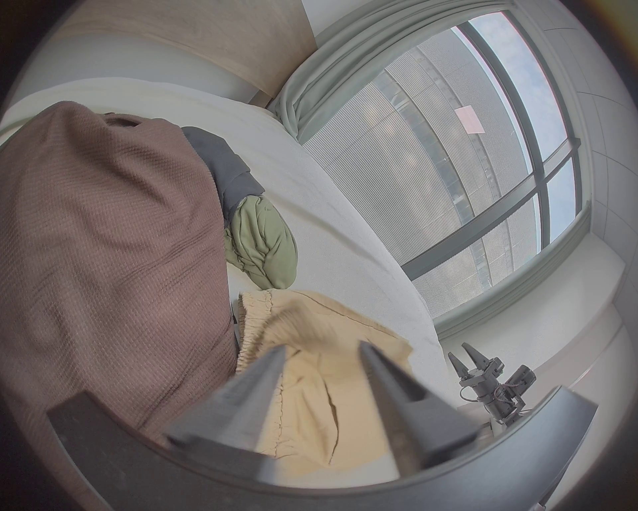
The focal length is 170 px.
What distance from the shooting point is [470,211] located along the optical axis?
107.0 cm

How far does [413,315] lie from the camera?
2.419ft

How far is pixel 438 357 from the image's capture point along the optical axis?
2.423 ft

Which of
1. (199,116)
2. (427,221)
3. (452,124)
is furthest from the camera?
(427,221)

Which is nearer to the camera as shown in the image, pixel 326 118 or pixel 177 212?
pixel 177 212

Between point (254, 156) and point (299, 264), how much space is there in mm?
279

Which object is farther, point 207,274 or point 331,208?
point 331,208

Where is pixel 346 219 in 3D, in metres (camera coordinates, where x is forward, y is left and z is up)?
(0.661, -0.108, 0.143)

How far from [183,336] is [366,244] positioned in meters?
0.69

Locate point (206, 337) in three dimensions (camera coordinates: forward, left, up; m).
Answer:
(0.100, 0.078, -0.057)

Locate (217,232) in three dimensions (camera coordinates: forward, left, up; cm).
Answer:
(14.2, 9.2, 2.2)

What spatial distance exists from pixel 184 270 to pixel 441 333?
7.043ft

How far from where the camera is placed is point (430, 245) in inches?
51.20

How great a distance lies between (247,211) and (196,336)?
14.0cm

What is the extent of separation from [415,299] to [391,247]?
1.643 feet

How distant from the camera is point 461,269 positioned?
1.27 m

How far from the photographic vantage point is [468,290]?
4.466 ft

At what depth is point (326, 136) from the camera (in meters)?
1.00

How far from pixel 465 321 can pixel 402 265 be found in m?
0.99

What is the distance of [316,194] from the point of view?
53.7 centimetres

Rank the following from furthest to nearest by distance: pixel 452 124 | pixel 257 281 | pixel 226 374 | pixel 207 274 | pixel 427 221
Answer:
pixel 427 221 → pixel 452 124 → pixel 257 281 → pixel 207 274 → pixel 226 374

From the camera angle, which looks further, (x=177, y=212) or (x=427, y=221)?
(x=427, y=221)

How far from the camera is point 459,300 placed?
1433 mm
